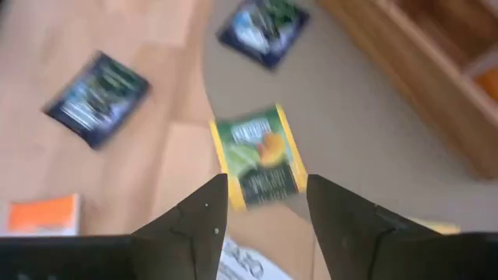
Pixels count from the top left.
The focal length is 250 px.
Question: Width of the yellow-green tea packet located at column 258, row 156 please. [cm] A rough figure will do.
Answer: 7 centimeters.

Question: Give the depth of the yellow-green tea packet located at column 258, row 156 relative to the camera. [cm] A rough figure will do.
Answer: 21 centimeters.

